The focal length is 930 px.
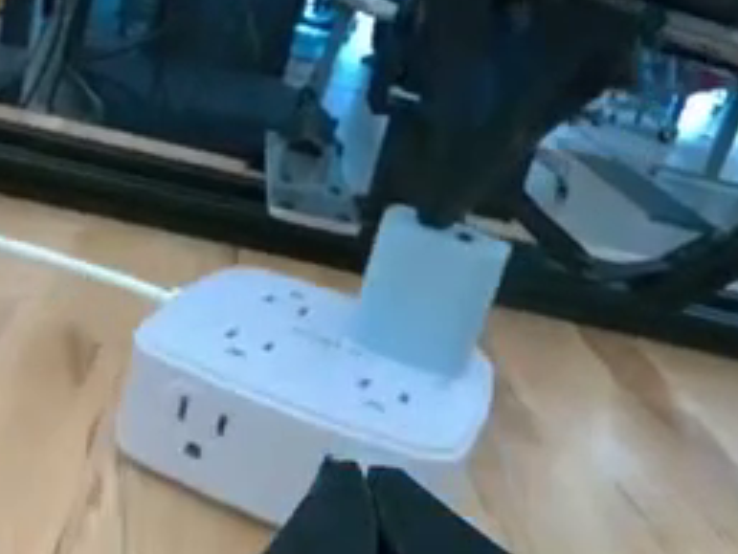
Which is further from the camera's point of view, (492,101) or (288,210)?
(288,210)

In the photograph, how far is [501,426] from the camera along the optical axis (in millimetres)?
381

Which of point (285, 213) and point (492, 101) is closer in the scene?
point (492, 101)

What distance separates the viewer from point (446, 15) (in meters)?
0.29

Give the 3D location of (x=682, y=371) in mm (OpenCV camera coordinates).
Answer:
(163, 51, 505)

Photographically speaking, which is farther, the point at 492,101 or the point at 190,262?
the point at 190,262

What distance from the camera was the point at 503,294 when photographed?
0.52m

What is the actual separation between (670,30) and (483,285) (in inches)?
3.64

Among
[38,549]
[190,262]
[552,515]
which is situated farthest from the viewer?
[190,262]

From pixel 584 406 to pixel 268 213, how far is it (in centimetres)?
18.7

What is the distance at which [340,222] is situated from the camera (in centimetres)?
50.1

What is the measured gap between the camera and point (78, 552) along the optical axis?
0.24 meters

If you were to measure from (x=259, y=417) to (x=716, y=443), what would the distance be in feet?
0.81

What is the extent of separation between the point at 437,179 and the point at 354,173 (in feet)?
0.87

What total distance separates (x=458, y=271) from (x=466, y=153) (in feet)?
0.12

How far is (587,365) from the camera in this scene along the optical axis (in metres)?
0.47

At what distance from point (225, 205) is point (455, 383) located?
0.22m

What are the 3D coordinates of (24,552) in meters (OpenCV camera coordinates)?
(-0.091, 0.072, 0.233)

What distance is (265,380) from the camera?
272mm

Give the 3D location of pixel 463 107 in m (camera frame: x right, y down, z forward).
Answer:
(0.028, -0.052, 0.297)

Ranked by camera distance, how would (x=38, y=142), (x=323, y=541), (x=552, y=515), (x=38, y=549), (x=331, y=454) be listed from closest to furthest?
(x=323, y=541)
(x=38, y=549)
(x=331, y=454)
(x=552, y=515)
(x=38, y=142)

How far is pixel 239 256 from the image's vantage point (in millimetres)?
475

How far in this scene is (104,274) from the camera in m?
0.38
